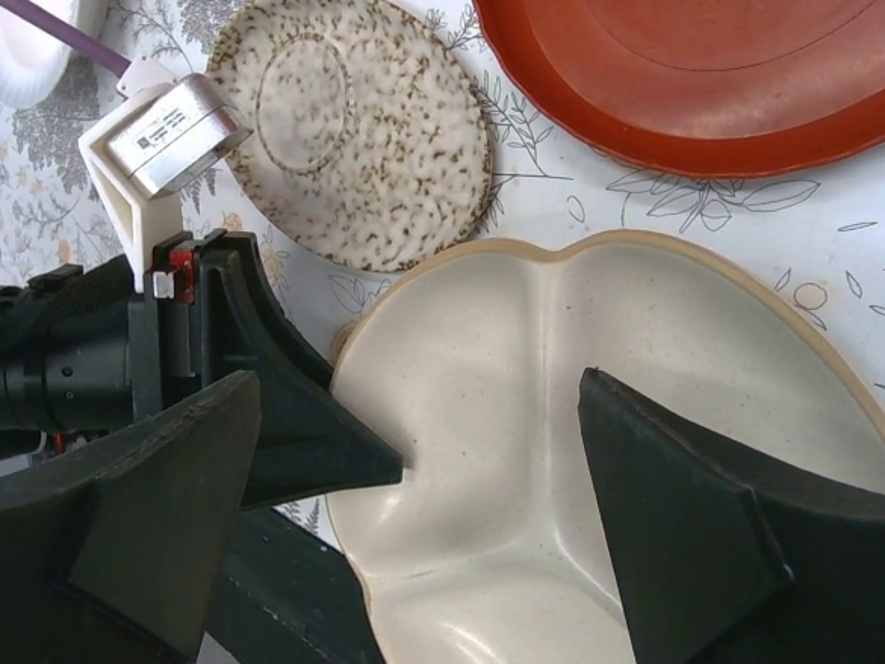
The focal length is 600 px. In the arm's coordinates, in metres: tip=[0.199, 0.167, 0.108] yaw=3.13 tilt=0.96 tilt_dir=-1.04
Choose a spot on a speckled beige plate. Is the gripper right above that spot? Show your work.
Speckled beige plate: at (365, 161)
Where the gripper would land: (533, 350)
Gap right in the picture ≈ -0.097 m
Gap up in the picture ≈ 0.074 m
Picture right, in the arm's axes = (cos(yaw), sin(yaw)) = (cos(3.13), sin(3.13)) = (-1.000, 0.012)
Picture up, in the arm's axes = (-sin(yaw), cos(yaw)) = (-0.012, -1.000)
Move = gap right * picture right + gap up * picture up = -0.097 * (-1.000, 0.012) + 0.074 * (-0.012, -1.000) = (0.096, -0.075) m
New position = tip + move = (0.199, 0.167) + (0.096, -0.075) = (0.295, 0.092) m
Distance to move = sqrt(0.096^2 + (-0.075)^2) = 0.122 m
Lined up (within 0.02 m)? 0.122 >= 0.02, so no
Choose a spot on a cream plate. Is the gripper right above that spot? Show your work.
Cream plate: at (478, 557)
Where the gripper would land: (533, 350)
Gap right in the picture ≈ -0.024 m
Gap up in the picture ≈ -0.082 m
Picture right, in the arm's axes = (cos(yaw), sin(yaw)) = (cos(3.13), sin(3.13)) = (-1.000, 0.012)
Picture up, in the arm's axes = (-sin(yaw), cos(yaw)) = (-0.012, -1.000)
Move = gap right * picture right + gap up * picture up = -0.024 * (-1.000, 0.012) + (-0.082) * (-0.012, -1.000) = (0.025, 0.082) m
New position = tip + move = (0.199, 0.167) + (0.025, 0.082) = (0.224, 0.249) m
Distance to move = sqrt(0.025^2 + 0.082^2) = 0.086 m
Lined up (within 0.02 m)? 0.086 >= 0.02, so no
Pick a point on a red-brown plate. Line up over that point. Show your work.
Red-brown plate: at (701, 58)
Where the gripper would land: (533, 350)
Gap right in the picture ≈ 0.043 m
Gap up in the picture ≈ 0.095 m
Picture right, in the arm's axes = (cos(yaw), sin(yaw)) = (cos(3.13), sin(3.13)) = (-1.000, 0.012)
Picture up, in the arm's axes = (-sin(yaw), cos(yaw)) = (-0.012, -1.000)
Move = gap right * picture right + gap up * picture up = 0.043 * (-1.000, 0.012) + 0.095 * (-0.012, -1.000) = (-0.044, -0.094) m
New position = tip + move = (0.199, 0.167) + (-0.044, -0.094) = (0.155, 0.073) m
Distance to move = sqrt((-0.044)^2 + (-0.094)^2) = 0.104 m
Lined up already (within 0.02 m)? 0.104 >= 0.02, so no
